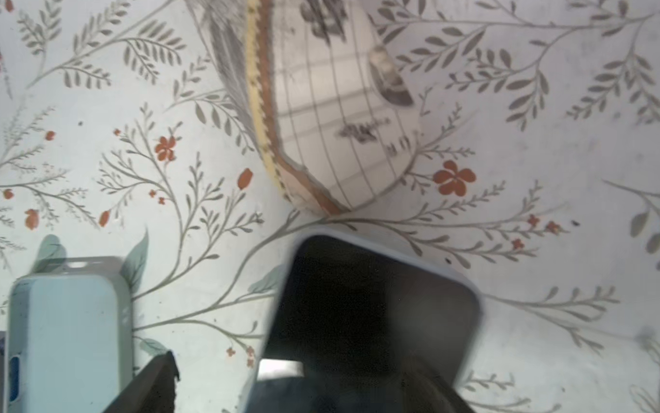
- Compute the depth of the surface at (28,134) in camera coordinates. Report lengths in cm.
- 17.5 cm
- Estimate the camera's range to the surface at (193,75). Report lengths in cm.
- 16.1 cm
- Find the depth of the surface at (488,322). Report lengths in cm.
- 14.1 cm
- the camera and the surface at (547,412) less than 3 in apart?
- No
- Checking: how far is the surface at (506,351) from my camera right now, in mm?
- 139 mm
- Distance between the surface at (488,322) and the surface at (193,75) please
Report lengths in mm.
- 174 mm
